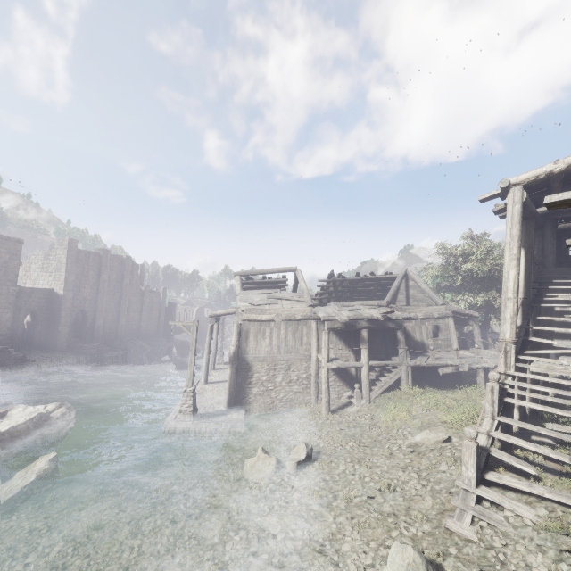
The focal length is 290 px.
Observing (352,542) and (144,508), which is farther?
(144,508)

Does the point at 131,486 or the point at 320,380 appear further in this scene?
the point at 320,380

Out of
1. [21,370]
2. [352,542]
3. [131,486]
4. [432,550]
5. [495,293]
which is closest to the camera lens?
[432,550]

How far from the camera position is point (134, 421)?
16.5 metres

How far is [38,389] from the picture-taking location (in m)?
21.0

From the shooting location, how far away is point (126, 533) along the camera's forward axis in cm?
770

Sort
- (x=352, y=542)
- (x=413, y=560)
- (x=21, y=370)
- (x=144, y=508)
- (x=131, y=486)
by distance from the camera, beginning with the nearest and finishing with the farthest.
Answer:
(x=413, y=560)
(x=352, y=542)
(x=144, y=508)
(x=131, y=486)
(x=21, y=370)

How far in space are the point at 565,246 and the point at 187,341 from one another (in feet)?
136

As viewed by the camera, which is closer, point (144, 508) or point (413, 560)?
point (413, 560)

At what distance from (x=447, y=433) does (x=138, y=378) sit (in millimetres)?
26471

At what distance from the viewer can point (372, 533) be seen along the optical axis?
6719 millimetres

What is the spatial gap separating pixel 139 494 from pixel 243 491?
3481mm

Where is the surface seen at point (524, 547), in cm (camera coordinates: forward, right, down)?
(546, 457, 501)

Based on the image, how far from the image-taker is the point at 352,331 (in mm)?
18328

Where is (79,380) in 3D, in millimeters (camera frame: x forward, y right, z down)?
(24578, -17704, 8180)

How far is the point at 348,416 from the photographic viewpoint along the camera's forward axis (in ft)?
49.9

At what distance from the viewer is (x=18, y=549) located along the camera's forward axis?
23.9ft

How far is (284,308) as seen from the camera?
18.2 metres

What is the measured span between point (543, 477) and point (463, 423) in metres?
3.65

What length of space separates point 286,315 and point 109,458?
1100cm

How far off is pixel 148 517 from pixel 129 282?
133ft

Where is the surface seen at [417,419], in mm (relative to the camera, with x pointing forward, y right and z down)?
(12258, 5650, 5765)

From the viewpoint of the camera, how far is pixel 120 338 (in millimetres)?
41250
